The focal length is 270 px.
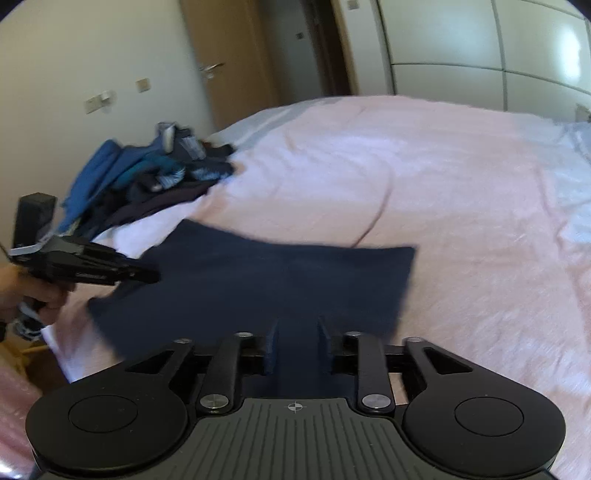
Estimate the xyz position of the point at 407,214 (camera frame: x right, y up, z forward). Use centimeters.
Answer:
(14.1, 5.4, 33.3)

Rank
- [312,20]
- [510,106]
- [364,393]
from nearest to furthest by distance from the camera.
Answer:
[364,393] → [510,106] → [312,20]

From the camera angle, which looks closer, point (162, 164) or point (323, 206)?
point (323, 206)

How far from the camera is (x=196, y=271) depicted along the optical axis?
0.919 feet

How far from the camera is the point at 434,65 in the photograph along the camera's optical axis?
149.2cm

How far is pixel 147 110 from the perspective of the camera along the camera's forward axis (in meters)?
1.457

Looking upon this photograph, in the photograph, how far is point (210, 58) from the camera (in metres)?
1.664

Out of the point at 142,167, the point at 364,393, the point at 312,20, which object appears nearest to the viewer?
the point at 364,393

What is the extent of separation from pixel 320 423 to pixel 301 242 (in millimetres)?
274

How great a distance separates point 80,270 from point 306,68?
276.4cm

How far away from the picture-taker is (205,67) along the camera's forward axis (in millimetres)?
1658

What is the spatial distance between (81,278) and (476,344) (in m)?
0.325

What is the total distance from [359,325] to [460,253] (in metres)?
0.155

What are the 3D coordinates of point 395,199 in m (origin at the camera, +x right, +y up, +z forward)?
(0.139, 0.081, 0.369)

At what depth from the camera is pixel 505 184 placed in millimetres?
355

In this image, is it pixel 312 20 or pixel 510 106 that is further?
pixel 312 20

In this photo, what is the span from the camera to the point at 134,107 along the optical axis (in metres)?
1.367

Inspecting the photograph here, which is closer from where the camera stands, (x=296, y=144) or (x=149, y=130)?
(x=296, y=144)

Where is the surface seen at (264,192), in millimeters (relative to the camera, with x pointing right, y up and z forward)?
(-58, 112, 470)

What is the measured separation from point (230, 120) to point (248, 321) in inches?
87.49

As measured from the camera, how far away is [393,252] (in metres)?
0.226

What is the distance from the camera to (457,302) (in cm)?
20.2

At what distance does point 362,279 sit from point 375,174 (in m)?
0.300
